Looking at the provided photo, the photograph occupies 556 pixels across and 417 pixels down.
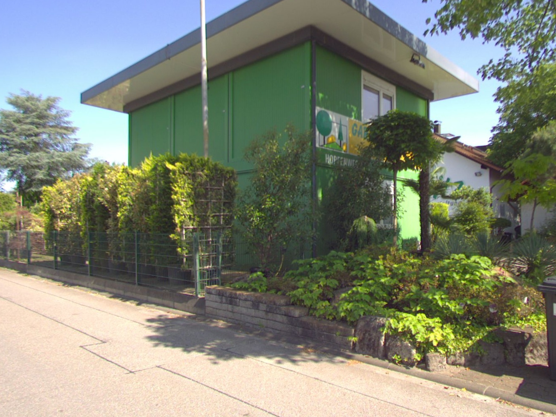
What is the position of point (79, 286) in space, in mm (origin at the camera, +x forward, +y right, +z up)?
(10907, -4981, -1929)

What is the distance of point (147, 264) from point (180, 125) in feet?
19.2

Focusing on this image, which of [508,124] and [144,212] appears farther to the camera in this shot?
[508,124]

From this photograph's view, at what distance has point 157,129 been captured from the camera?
47.5 ft

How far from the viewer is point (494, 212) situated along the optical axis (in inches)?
540

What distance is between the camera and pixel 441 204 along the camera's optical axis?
39.4 feet

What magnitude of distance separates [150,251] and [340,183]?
4259mm

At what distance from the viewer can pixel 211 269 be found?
7783mm

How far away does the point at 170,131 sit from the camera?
13.9 meters

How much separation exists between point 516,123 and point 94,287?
29137mm

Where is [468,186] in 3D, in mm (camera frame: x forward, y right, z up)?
(27463, 12902, 1410)

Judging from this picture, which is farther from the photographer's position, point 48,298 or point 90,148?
point 90,148

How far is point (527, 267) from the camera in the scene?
6.65 meters

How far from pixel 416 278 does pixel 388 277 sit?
58cm

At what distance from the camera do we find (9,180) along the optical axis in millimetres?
50541

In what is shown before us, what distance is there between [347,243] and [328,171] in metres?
1.79

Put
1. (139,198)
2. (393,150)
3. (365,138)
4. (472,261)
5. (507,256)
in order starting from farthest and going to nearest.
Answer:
(365,138)
(393,150)
(139,198)
(507,256)
(472,261)

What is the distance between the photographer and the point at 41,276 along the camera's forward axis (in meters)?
13.0

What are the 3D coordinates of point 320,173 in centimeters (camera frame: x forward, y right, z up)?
(980, 102, 81)

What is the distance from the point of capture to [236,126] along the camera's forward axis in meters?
11.5

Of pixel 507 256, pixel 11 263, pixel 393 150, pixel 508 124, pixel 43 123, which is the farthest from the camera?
pixel 43 123

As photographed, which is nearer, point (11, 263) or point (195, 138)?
point (195, 138)

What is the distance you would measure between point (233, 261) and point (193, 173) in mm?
1861
